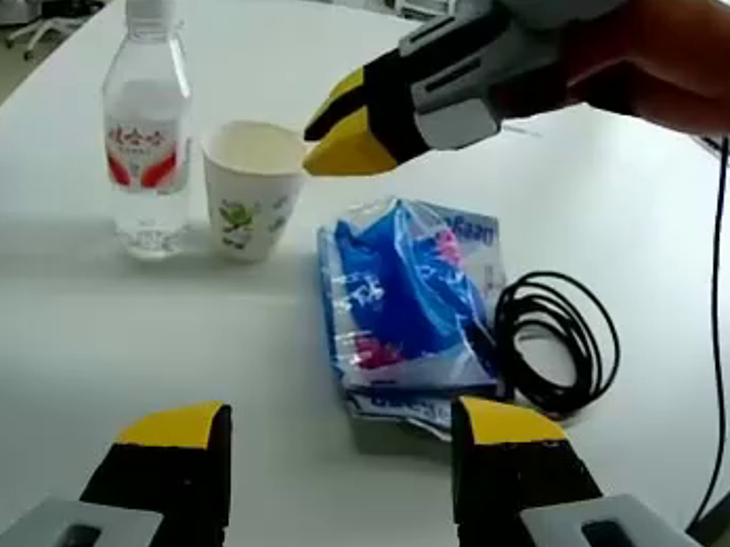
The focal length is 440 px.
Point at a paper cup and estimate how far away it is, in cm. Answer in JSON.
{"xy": [252, 185], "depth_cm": 25.8}
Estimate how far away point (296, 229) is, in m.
0.346
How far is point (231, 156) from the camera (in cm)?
29.5
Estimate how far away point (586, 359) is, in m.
0.286
